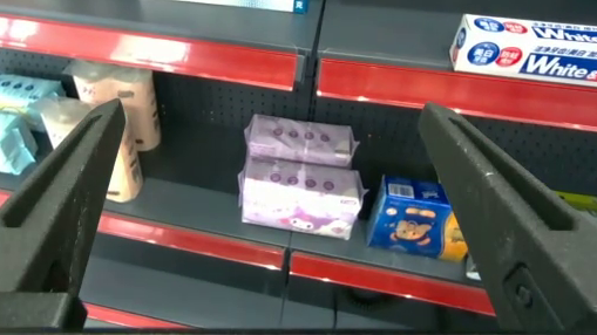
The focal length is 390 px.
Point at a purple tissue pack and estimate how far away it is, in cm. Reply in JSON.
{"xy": [299, 173], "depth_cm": 68.2}
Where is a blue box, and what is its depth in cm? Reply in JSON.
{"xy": [409, 219], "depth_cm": 61.9}
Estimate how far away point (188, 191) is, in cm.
77.1
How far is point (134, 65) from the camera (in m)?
0.451
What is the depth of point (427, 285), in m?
0.651
